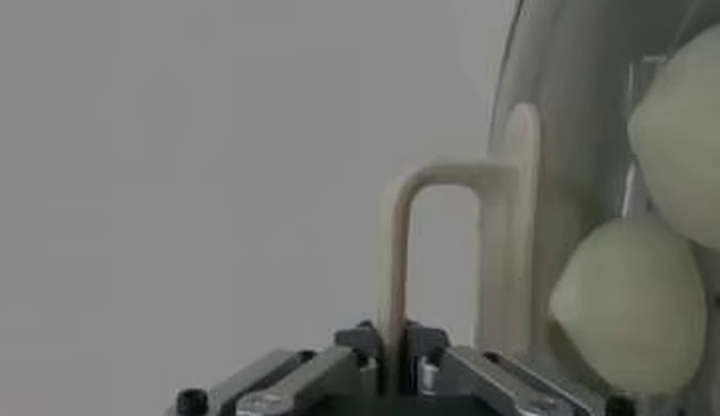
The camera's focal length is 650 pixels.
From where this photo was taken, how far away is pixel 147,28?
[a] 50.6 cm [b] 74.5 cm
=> [a] 50.6 cm
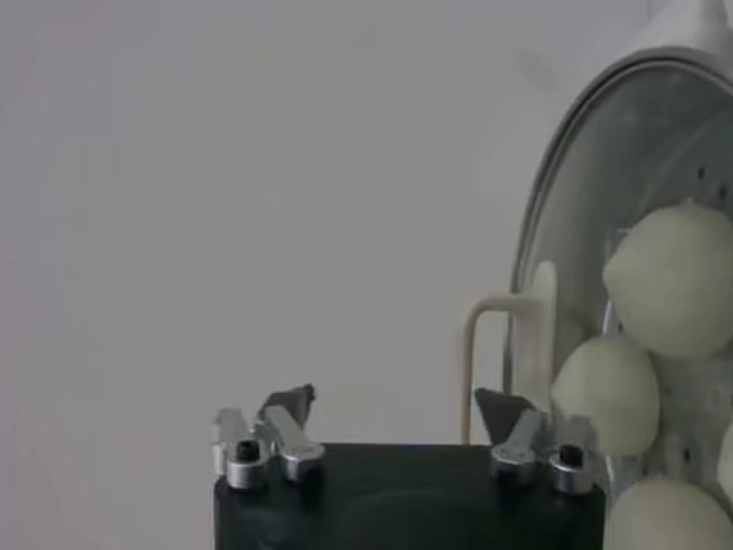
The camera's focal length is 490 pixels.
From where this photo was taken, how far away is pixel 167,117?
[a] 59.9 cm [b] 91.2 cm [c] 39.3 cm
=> [a] 59.9 cm
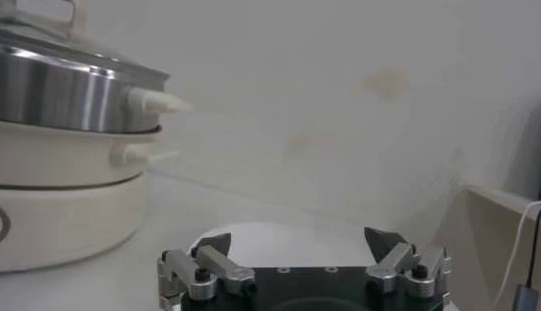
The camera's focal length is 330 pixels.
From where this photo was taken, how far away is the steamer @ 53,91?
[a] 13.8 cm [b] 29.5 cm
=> [b] 29.5 cm
